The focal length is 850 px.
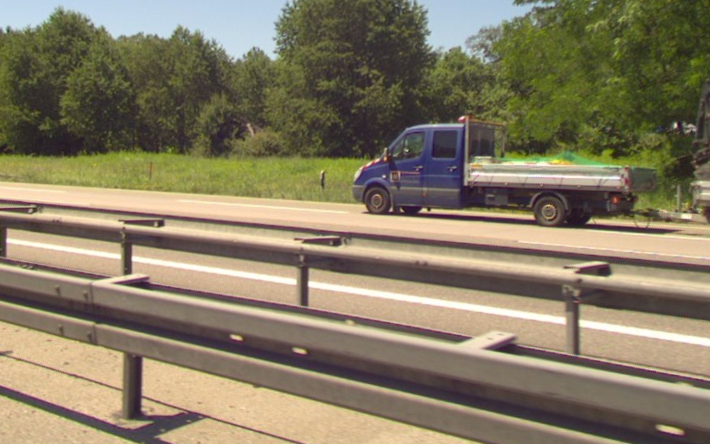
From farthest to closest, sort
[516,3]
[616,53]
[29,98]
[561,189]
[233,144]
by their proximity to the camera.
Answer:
[29,98] > [233,144] > [516,3] > [616,53] > [561,189]

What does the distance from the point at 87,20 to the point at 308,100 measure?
101 feet

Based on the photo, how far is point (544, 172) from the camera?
19.2 meters

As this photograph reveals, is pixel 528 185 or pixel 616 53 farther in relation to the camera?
pixel 616 53

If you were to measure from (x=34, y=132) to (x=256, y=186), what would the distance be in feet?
148

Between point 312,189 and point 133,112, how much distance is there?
50.7 metres

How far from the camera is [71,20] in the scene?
7197 centimetres

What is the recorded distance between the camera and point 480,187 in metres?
20.1

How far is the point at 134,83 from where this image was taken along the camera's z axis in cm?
7592

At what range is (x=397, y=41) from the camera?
5456cm

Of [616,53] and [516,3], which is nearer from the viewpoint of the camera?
[616,53]

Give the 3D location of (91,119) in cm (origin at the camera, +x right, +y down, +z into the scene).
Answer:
(-2230, -830, 6941)

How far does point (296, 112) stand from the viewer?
2276 inches

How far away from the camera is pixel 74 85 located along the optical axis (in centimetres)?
6865

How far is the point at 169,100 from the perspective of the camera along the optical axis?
74534 millimetres

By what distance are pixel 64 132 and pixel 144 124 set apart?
24.6 feet

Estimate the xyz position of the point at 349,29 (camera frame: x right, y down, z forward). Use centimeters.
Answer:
(-33, -1217, 5490)

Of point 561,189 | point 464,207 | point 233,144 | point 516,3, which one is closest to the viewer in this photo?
point 561,189

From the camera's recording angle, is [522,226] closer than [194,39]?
Yes

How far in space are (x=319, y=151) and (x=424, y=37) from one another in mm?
9881

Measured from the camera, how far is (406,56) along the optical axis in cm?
5407

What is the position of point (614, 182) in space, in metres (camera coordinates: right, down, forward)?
(5.26, -0.84, 18.49)

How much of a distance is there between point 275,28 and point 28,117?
25333mm
